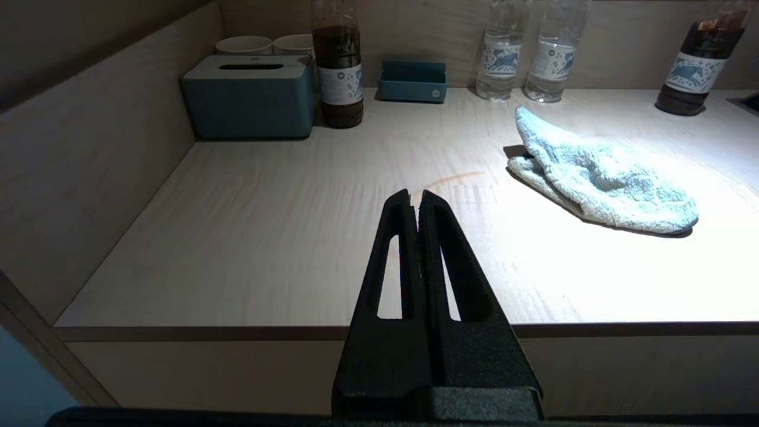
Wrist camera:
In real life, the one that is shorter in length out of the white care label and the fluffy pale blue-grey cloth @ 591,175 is the white care label.
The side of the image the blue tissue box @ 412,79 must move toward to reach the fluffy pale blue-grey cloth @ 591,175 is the right.
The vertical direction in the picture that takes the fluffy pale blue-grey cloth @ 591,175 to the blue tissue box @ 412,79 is up.
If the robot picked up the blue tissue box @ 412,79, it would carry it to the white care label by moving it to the right in the frame.
